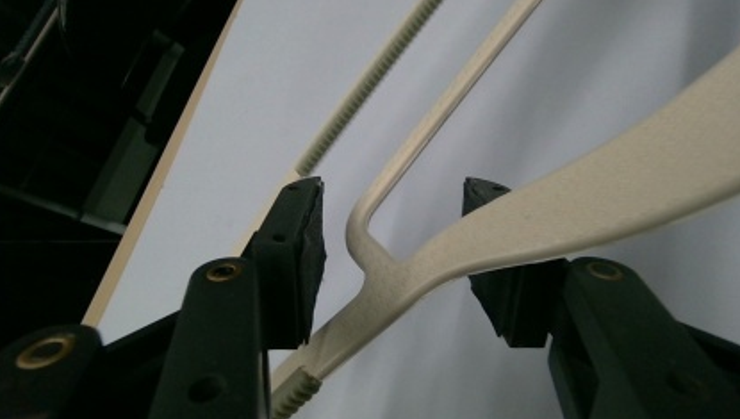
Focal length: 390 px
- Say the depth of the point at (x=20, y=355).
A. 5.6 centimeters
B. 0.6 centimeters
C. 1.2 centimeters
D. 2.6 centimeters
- A.
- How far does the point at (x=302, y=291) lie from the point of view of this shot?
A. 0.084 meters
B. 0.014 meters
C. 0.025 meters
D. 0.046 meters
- A.
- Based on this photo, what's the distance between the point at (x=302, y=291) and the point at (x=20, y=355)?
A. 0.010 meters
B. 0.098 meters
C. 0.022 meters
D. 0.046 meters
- D.
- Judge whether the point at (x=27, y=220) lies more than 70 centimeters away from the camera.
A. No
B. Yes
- B.
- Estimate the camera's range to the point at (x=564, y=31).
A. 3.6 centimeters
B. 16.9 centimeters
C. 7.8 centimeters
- B.
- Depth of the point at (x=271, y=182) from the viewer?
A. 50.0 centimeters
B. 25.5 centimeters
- B.
